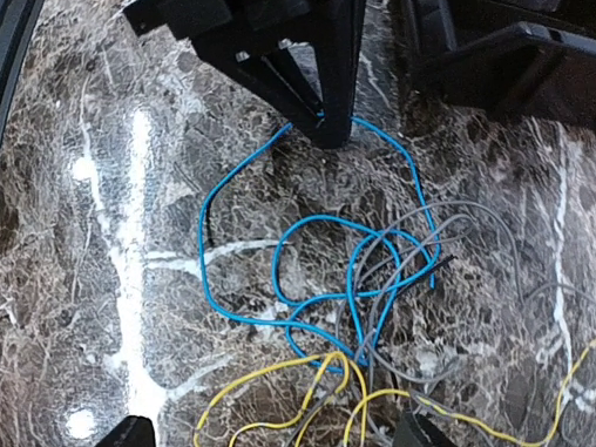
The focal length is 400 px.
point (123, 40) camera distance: 9.0 in.
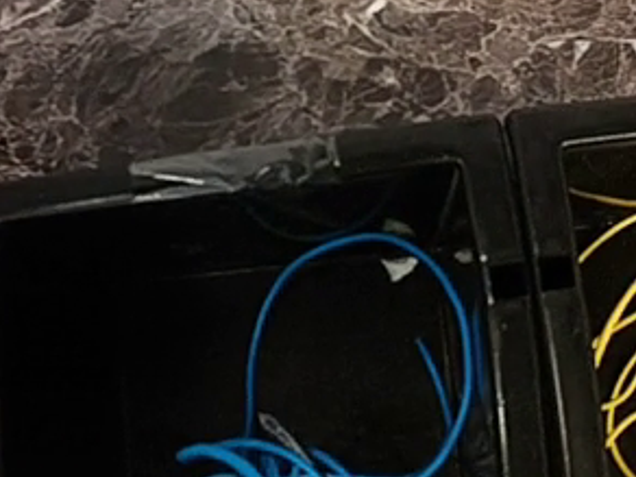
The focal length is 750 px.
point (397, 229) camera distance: 7.2 in.
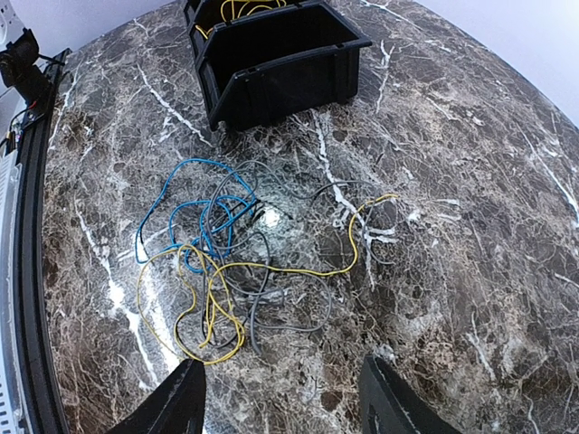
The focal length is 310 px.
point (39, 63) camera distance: 22.1 in.
